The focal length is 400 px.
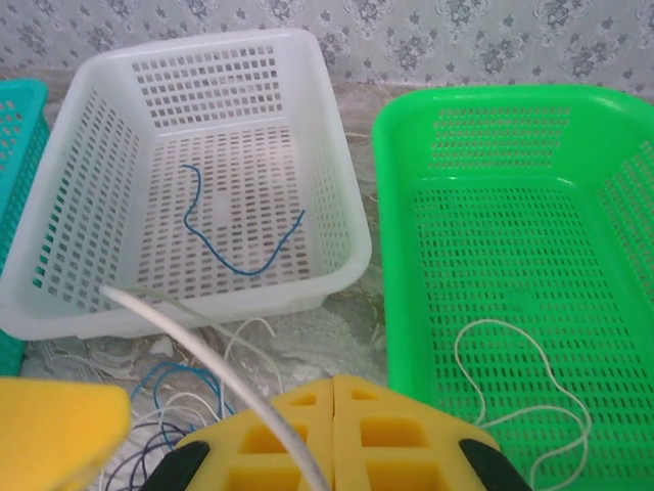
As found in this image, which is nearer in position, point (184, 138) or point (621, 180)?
point (621, 180)

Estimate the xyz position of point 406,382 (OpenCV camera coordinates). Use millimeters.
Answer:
(46, 80, 235)

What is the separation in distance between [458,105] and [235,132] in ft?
0.896

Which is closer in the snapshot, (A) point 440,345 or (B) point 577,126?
(A) point 440,345

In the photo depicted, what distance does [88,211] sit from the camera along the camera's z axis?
0.370 meters

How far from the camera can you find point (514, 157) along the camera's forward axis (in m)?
0.428

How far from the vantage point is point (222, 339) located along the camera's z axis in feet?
1.179

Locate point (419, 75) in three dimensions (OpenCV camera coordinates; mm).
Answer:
(131, -245, 571)

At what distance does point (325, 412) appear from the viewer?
0.073 m

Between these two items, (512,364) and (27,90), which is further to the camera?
(27,90)

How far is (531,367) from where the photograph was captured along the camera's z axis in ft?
1.067

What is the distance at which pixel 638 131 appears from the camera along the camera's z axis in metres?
0.364

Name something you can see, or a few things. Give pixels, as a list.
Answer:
- thin white cable [209, 353]

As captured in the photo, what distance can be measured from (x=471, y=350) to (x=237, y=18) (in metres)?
0.511

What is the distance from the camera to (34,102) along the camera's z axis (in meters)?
0.396

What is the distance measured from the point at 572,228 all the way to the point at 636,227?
5.2 cm

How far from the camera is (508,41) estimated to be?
51.5cm

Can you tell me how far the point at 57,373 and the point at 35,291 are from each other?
0.331 ft
